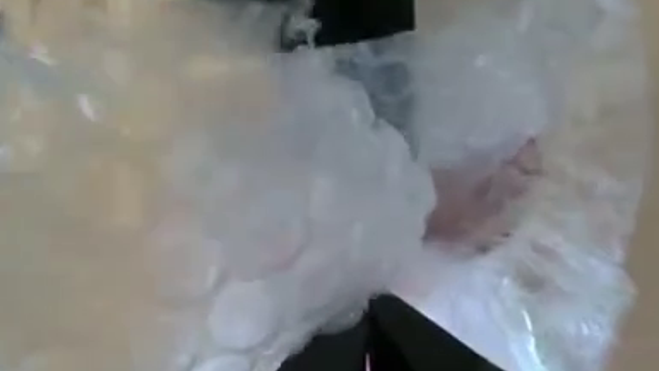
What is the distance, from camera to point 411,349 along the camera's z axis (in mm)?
77

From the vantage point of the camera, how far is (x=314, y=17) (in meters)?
0.14

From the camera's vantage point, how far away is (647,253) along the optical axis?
24.4 cm

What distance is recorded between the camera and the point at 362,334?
8.2cm

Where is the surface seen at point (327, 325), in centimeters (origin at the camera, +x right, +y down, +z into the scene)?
(0.0, 2.2, 8.4)

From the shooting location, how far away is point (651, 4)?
0.962 feet

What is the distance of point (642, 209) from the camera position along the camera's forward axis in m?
0.25

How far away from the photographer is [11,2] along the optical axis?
0.38 m

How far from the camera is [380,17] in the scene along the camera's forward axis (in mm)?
131

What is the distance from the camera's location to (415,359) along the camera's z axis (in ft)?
0.24
